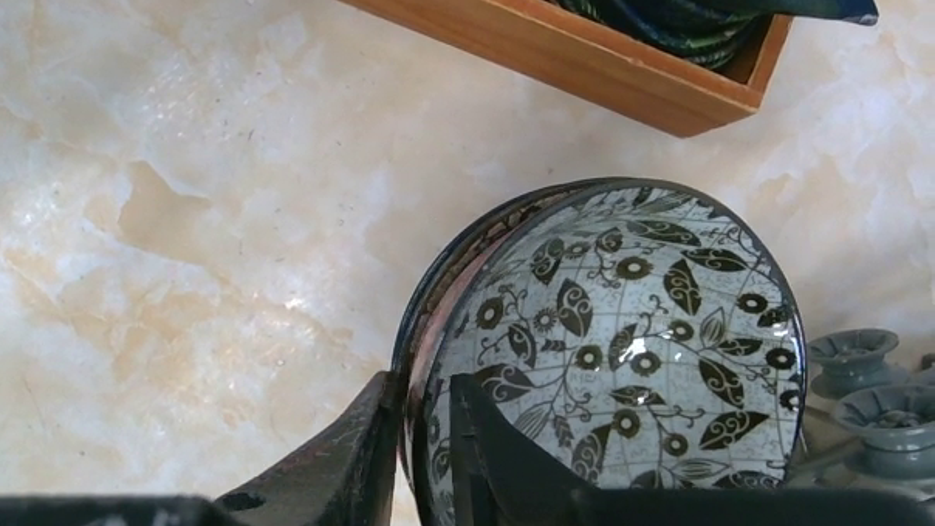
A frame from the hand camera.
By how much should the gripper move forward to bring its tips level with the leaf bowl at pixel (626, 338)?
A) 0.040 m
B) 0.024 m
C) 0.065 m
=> B
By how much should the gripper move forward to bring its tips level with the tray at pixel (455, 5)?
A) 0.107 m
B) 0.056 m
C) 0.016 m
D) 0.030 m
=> A
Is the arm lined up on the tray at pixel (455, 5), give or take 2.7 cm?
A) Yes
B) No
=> B
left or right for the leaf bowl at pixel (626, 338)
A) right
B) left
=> A
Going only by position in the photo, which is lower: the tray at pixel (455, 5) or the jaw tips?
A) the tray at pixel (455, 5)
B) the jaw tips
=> B
